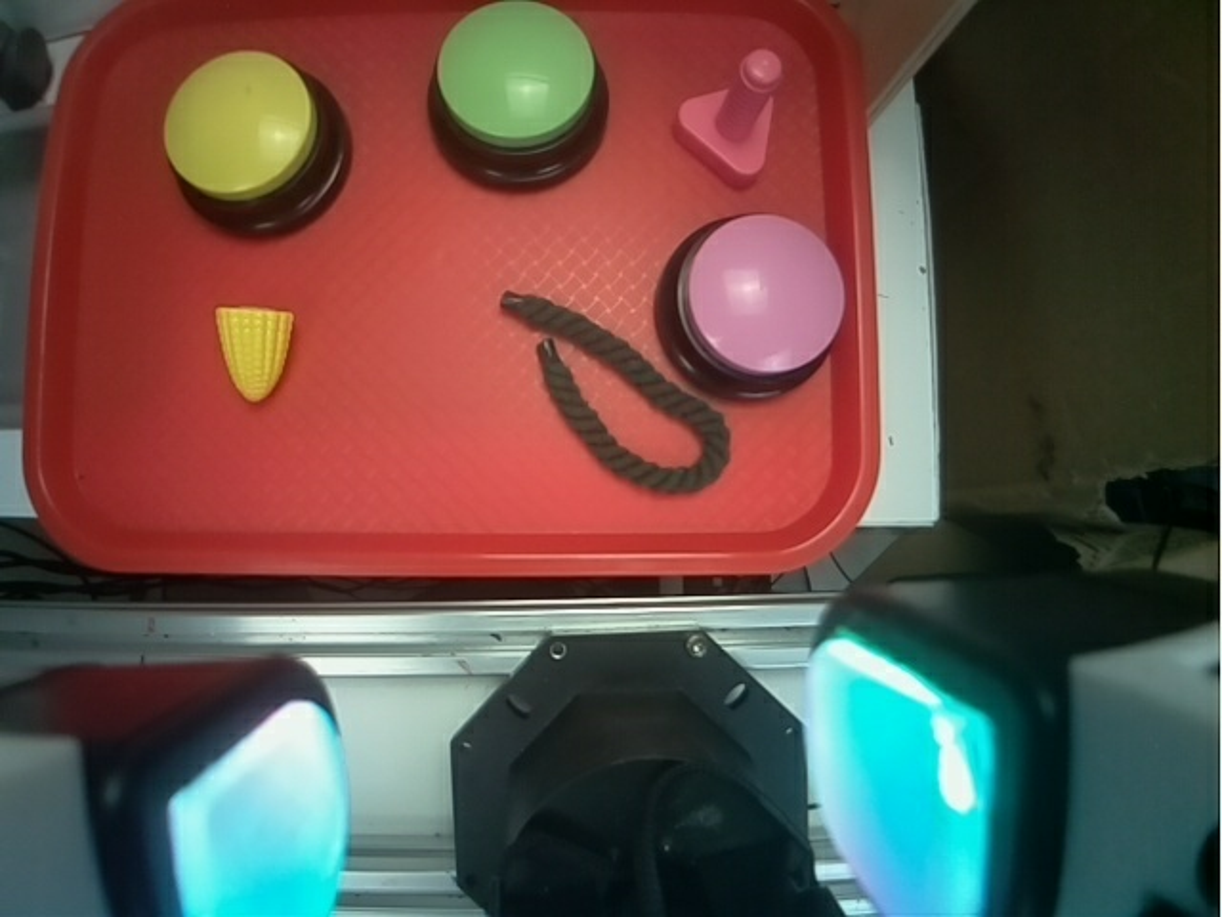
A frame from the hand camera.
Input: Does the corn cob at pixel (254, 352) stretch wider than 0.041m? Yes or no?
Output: No
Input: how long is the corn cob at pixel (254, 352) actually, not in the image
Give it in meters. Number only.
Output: 0.043
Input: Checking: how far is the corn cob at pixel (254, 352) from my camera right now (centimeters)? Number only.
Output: 28.4
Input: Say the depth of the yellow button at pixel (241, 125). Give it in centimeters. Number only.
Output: 27.0
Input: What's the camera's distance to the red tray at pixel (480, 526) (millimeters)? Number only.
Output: 303
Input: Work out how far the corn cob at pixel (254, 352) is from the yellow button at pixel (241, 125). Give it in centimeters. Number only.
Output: 10.2
